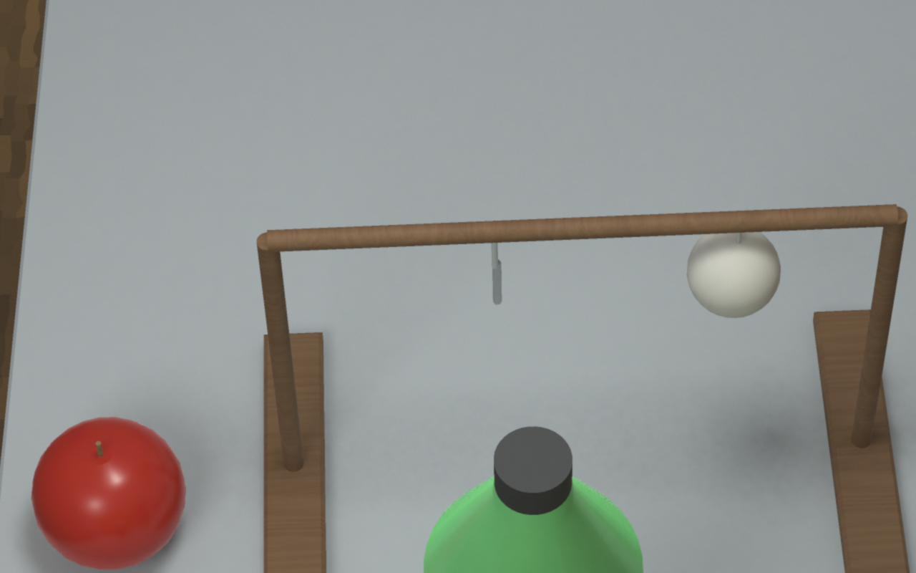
The ball at x=733, y=273 sits 1.39 metres from the camera.
Along the camera's viewing axis, the surface at x=791, y=218 is 1.37 metres out.
Between the surface at x=212, y=506 and the ball at x=733, y=273, the distance is 0.31 metres.
The distance between the lens and the surface at x=212, y=506 is 1.52 metres.
